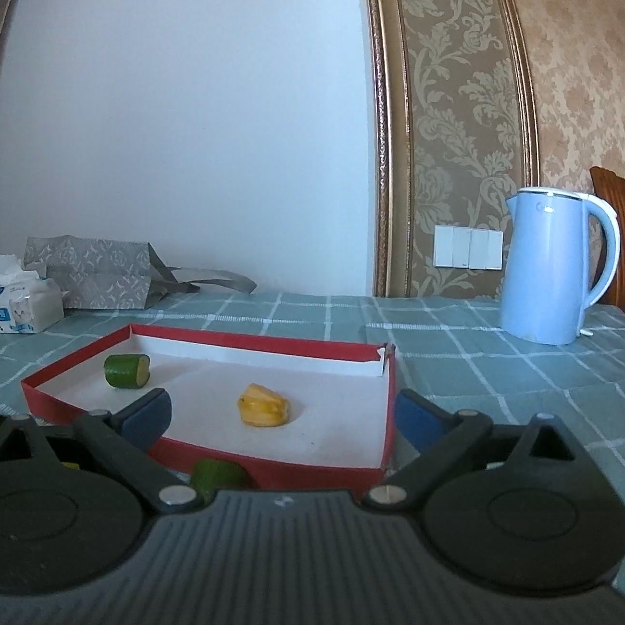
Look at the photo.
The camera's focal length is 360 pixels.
Q1. Would the yellow fruit chunk at pixel (262, 408) make it through a 8 cm-wide passage? Answer yes or no.
A1. yes

Q2. distance from camera to the shallow red cardboard tray at pixel (310, 361)?
A2. I'd say 37.2 cm.

Q3. Which of the tissue box at pixel (30, 306) or the yellow fruit chunk at pixel (262, 408) is the shorter distance from the camera?
A3. I'd say the yellow fruit chunk.

Q4. How far back from the lens is the pale blue kettle at pixel (548, 293)?
A4. Somewhere near 42.3 cm.

